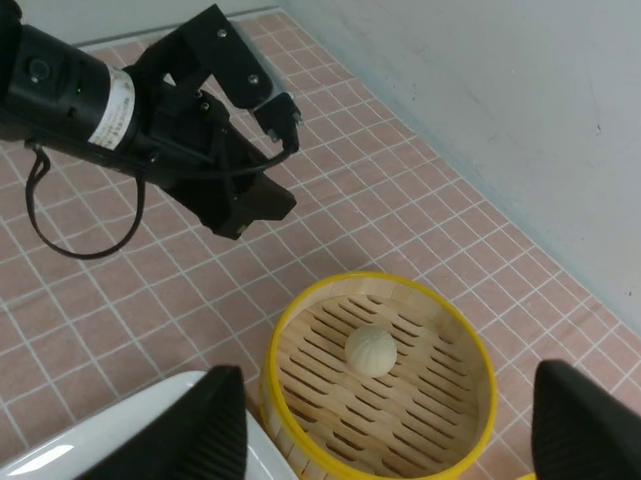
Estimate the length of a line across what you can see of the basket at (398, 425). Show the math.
Actual span ≈ 23.1 cm
Edge pixels: (261, 376), (493, 375)
Span in pixels = sqrt((493 - 261)^2 + (376 - 375)^2) = 232 px
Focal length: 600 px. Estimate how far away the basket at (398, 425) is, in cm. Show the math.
Distance from the camera = focal length * actual span / span in pixels = 600 * 23.1 / 232 = 59.7 cm
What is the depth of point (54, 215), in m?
0.678
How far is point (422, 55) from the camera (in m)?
0.858
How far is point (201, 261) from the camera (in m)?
0.686
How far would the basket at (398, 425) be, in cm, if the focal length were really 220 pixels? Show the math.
Distance from the camera = focal length * actual span / span in pixels = 220 * 23.1 / 232 = 21.9 cm
